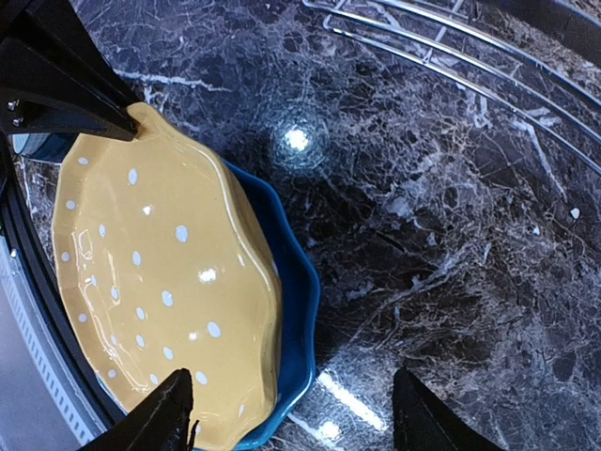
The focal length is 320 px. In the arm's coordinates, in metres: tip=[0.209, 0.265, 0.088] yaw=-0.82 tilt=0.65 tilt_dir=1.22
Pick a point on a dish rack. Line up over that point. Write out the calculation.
Dish rack: at (441, 35)
Going straight down, the gripper lands at: (340, 338)
Error right in the image ≈ 0.074 m
Error up in the image ≈ 0.177 m
Image right, in the arm's axes = (cos(yaw), sin(yaw)) = (cos(-0.82), sin(-0.82)) = (0.682, -0.731)
Image up, in the arm's axes = (-sin(yaw), cos(yaw)) = (0.731, 0.682)
Move = error right × image right + error up × image up = 0.074 × (0.682, -0.731) + 0.177 × (0.731, 0.682) = (0.180, 0.067) m
New position = tip + move = (0.209, 0.265) + (0.180, 0.067) = (0.389, 0.332) m
Distance to move = √(0.180² + 0.067²) = 0.192 m
Lined up before the move (within 0.02 m)? 0.192 ≥ 0.02, so no
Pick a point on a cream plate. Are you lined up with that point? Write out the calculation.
Cream plate: at (170, 287)
Going straight down, the gripper lands at: (340, 338)
Error right in the image ≈ -0.074 m
Error up in the image ≈ 0.029 m
Image right, in the arm's axes = (cos(yaw), sin(yaw)) = (cos(-0.82), sin(-0.82)) = (0.682, -0.731)
Image up, in the arm's axes = (-sin(yaw), cos(yaw)) = (0.731, 0.682)
Move = error right × image right + error up × image up = -0.074 × (0.682, -0.731) + 0.029 × (0.731, 0.682) = (-0.029, 0.074) m
New position = tip + move = (0.209, 0.265) + (-0.029, 0.074) = (0.180, 0.339) m
Distance to move = √((-0.029)² + 0.074²) = 0.079 m
Lined up (within 0.02 m)? 0.079 ≥ 0.02, so no
